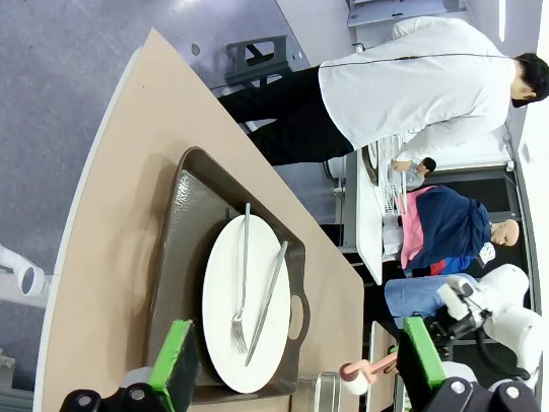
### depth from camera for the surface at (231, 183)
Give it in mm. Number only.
483

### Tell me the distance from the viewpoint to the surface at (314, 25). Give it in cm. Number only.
427.3

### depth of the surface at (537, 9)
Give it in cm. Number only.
252.8

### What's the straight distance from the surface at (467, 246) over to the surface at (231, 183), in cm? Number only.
213.5

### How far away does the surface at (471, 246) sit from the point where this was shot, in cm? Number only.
214.5

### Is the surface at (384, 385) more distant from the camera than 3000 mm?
no

